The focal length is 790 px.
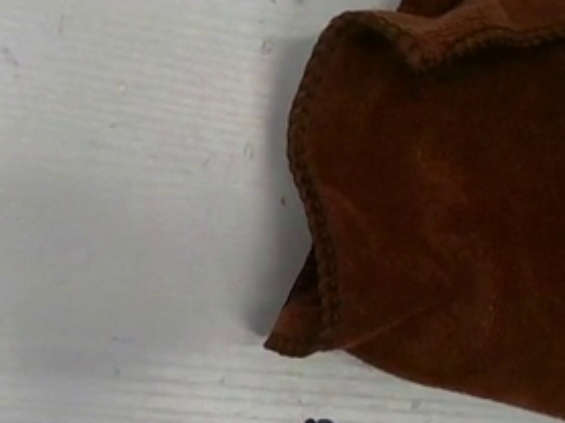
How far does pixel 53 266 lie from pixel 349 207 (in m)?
0.087

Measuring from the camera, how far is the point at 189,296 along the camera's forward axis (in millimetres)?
235

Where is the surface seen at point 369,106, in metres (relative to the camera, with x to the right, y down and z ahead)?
(0.024, -0.029, 0.234)

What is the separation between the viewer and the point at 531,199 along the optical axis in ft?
0.815

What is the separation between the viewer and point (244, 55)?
23.5cm

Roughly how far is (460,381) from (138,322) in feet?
0.327

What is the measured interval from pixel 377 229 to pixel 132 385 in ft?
0.282

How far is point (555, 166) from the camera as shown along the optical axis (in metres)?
0.250

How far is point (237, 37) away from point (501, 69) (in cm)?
7.7

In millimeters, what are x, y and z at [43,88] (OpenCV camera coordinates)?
(-68, -35, 222)

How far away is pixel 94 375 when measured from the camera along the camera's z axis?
0.229m

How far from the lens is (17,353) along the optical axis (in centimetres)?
22.4

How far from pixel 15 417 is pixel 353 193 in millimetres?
120

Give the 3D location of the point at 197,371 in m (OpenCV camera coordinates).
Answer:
(-0.026, 0.049, 0.236)

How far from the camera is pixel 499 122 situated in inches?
9.64

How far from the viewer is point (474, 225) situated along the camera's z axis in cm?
24.5

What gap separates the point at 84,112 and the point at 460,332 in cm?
12.9

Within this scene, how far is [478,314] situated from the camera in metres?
0.244
